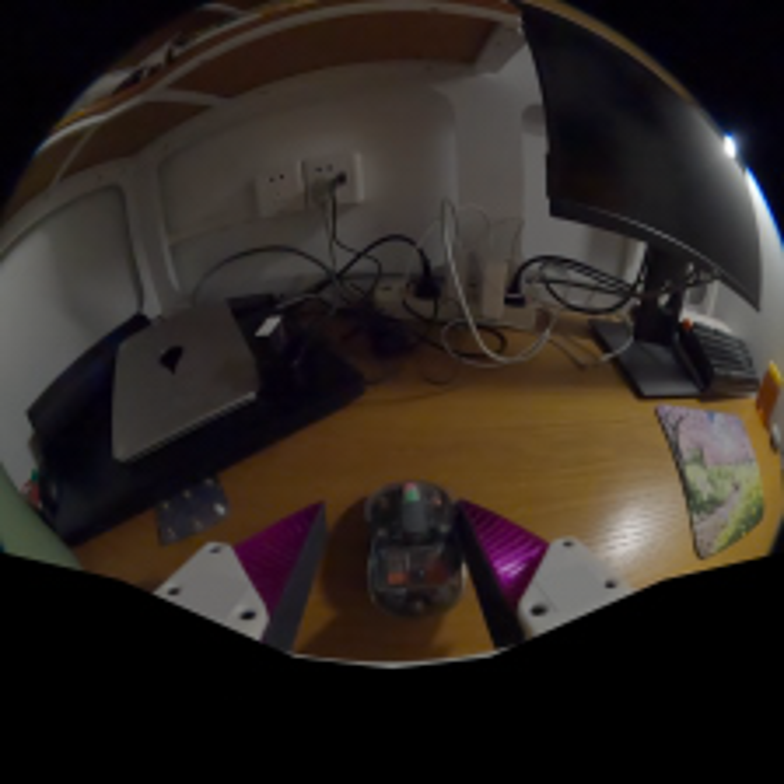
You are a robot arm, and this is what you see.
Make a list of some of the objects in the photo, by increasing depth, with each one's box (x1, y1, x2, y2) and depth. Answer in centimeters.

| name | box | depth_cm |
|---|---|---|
| silver laptop | [112, 304, 259, 462] | 27.5 |
| white wall socket | [304, 150, 364, 206] | 36.5 |
| white cable | [441, 200, 556, 364] | 36.9 |
| white wall socket | [256, 161, 304, 217] | 38.5 |
| black cable | [329, 175, 441, 298] | 41.3 |
| white power strip | [374, 276, 536, 329] | 43.5 |

